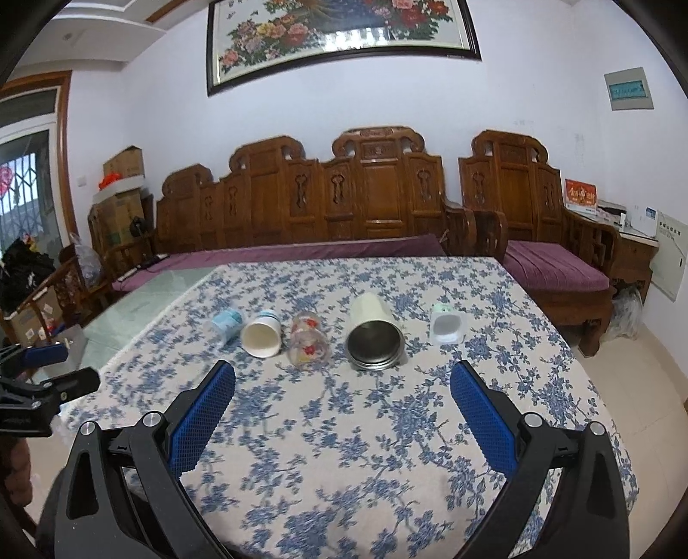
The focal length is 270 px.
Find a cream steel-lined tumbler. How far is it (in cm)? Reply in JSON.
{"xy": [374, 333], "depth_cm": 40.8}
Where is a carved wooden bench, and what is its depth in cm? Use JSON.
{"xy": [344, 202], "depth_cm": 144.5}
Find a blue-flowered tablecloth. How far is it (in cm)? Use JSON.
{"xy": [344, 452], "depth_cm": 27.6}
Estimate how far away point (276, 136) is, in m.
1.423
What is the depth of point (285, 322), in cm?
55.2
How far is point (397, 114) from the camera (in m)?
1.253
